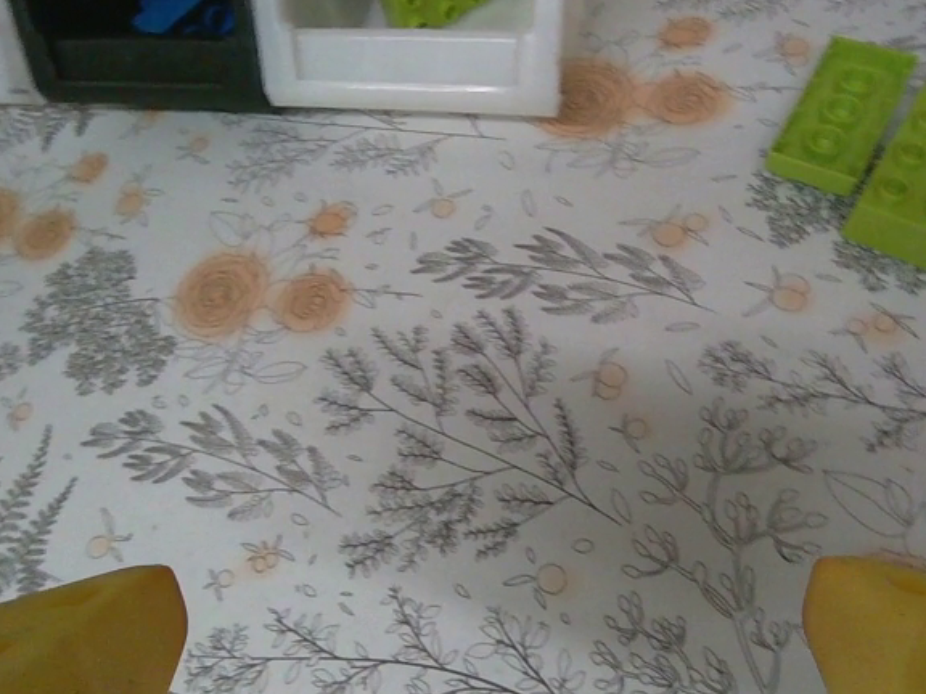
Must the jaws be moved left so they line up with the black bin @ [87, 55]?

Yes.

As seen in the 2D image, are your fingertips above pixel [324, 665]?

Yes.

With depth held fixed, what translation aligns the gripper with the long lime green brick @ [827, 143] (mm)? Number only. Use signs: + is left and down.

-124, -46

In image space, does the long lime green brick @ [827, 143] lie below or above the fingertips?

Above.

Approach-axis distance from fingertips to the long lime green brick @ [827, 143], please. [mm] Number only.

168

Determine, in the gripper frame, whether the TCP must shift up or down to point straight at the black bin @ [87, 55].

up

